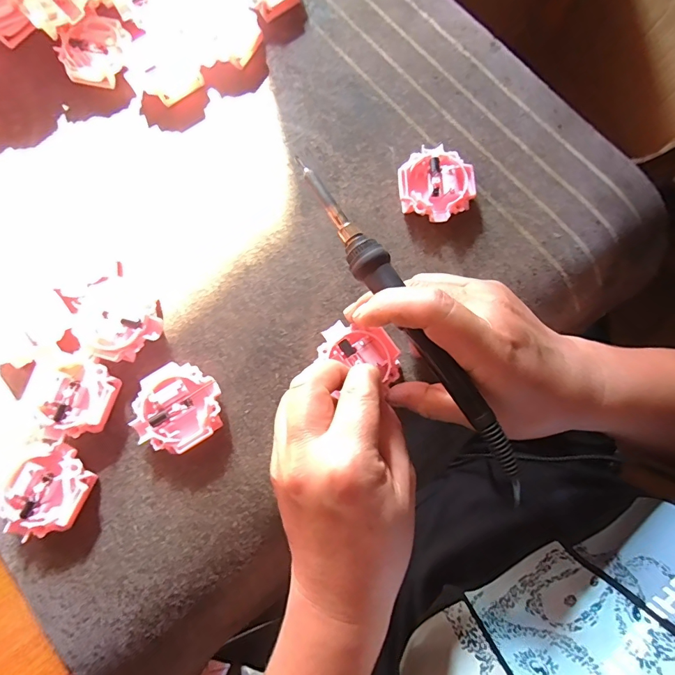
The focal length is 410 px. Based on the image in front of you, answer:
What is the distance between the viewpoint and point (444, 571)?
30.7 centimetres

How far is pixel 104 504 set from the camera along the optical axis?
25.6 centimetres

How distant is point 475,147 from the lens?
1.002ft

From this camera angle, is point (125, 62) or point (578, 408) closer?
point (578, 408)

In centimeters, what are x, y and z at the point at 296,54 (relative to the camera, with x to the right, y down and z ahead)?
(-3.3, -22.6, 32.3)

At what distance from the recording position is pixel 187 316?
0.918 ft

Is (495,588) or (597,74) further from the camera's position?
(597,74)

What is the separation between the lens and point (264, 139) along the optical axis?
0.31m

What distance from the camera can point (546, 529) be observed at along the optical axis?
303mm

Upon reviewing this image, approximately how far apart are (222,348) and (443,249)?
6.65 inches

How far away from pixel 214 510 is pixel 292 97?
30.3 cm

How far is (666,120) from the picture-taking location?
2.114ft

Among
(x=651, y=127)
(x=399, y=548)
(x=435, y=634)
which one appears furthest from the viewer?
(x=651, y=127)

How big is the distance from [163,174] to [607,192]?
327mm

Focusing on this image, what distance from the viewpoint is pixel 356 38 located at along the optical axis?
325mm

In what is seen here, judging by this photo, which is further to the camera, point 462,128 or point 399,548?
point 462,128

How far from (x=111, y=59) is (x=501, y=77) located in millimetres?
298

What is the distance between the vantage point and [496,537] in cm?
31.3

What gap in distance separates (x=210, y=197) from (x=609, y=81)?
74.0cm

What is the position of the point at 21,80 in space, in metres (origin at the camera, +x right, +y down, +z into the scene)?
(-0.248, -0.202, 0.319)

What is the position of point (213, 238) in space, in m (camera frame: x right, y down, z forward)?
(-0.089, -0.071, 0.293)

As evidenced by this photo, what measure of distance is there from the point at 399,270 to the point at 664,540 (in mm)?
225

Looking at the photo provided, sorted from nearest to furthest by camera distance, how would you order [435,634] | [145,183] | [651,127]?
[435,634] → [145,183] → [651,127]
